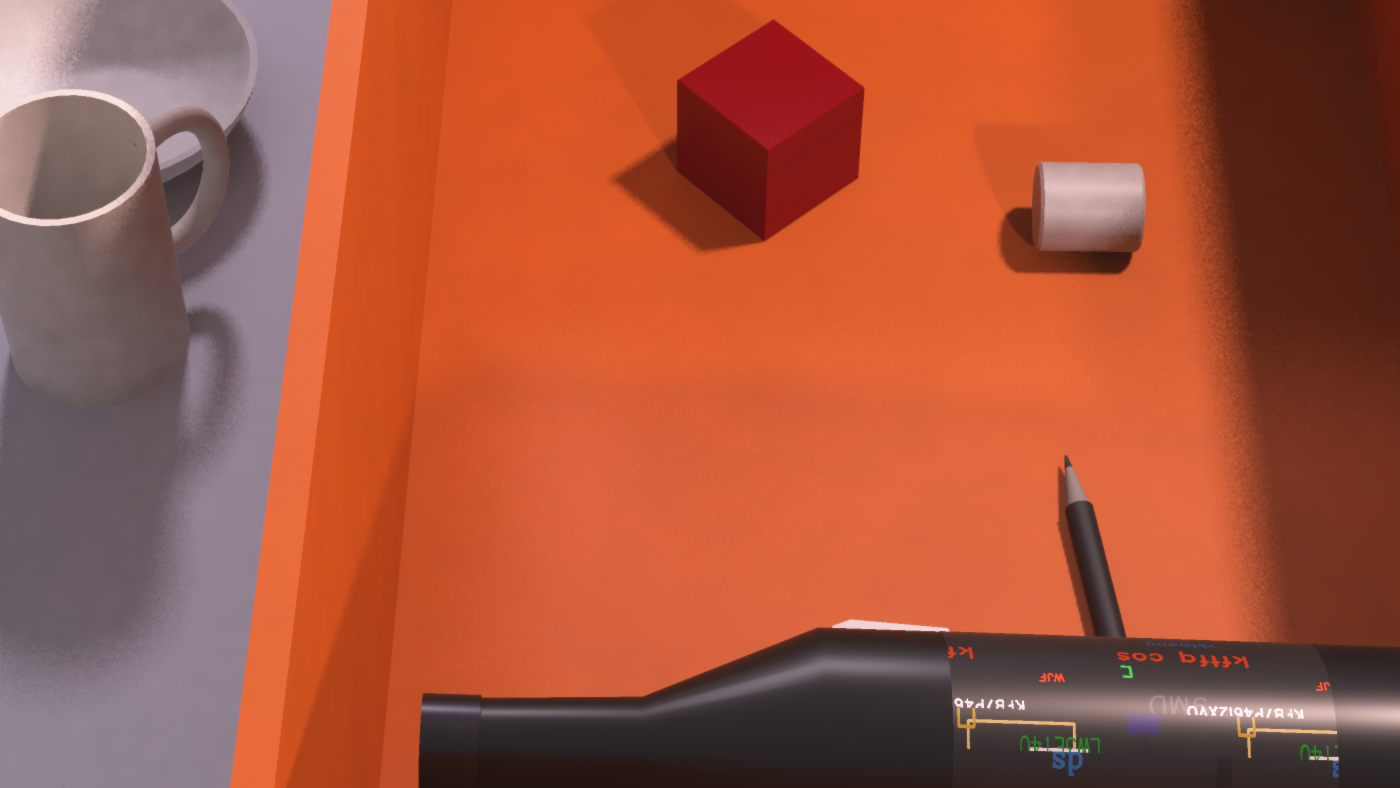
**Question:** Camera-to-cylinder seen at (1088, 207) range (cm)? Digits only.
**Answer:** 115.0

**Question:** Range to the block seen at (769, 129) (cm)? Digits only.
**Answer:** 114.4

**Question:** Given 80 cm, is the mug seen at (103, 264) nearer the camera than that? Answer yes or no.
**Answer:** no

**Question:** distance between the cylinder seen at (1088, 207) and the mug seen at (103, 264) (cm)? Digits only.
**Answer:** 36.9

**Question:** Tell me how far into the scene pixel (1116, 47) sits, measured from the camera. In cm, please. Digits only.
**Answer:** 124.8

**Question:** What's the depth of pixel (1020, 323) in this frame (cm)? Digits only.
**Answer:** 115.1

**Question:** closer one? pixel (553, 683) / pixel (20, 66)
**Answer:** pixel (553, 683)

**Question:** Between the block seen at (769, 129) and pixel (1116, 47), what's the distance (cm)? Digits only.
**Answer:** 18.4

